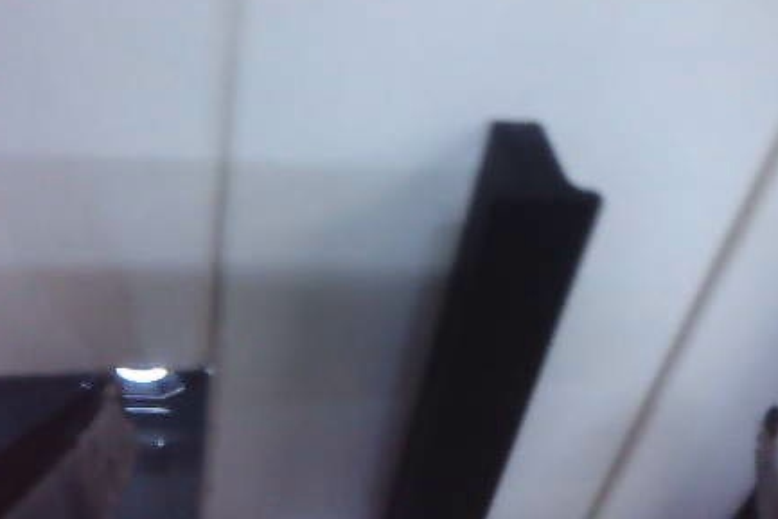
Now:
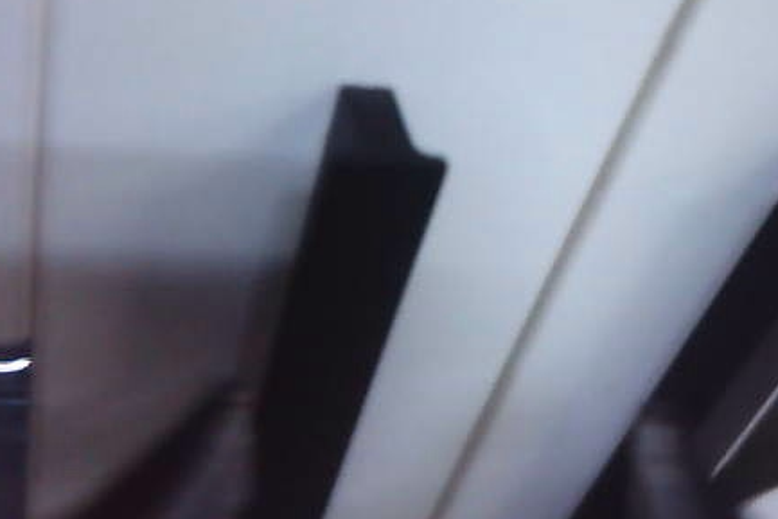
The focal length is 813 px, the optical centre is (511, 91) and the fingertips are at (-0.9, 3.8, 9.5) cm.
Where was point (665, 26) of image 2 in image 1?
out of view
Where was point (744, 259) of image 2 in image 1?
out of view
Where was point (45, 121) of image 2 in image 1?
[229, 141]
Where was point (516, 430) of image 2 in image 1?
[663, 448]
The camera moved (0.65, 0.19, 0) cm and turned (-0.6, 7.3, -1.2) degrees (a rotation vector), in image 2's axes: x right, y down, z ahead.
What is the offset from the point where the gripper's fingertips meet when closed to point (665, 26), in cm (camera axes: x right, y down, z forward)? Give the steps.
Same point in image 1: out of view, so can't triangulate
Depth ≈ 9.6 cm
Right of the camera = (x - centre x) * depth / focal length = (665 - 511) * 9.6 / 813 = 1.8 cm
Down from the camera = (y - centre y) * depth / focal length = (26 - 91) * 9.6 / 813 = -0.8 cm
From the fingertips = (right, down, depth) - fingertips = (1.8, -0.8, 9.6) - (-0.9, 3.8, 9.5) = (2.7, -4.6, 0.1) cm
Is that point where the fingertips would close? no
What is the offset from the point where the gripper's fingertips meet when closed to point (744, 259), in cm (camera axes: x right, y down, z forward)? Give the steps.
Same point in image 1: out of view, so can't triangulate
Depth ≈ 12.9 cm
Right of the camera = (x - centre x) * depth / focal length = (744 - 511) * 12.9 / 813 = 3.7 cm
Down from the camera = (y - centre y) * depth / focal length = (259 - 91) * 12.9 / 813 = 2.7 cm
From the fingertips = (right, down, depth) - fingertips = (3.7, 2.7, 12.9) - (-0.9, 3.8, 9.5) = (4.6, -1.1, 3.4) cm
Is that point where the fingertips would close? no
